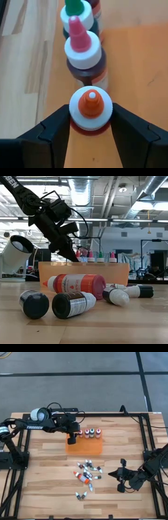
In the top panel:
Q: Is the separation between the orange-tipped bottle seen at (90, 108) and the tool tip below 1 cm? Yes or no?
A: No.
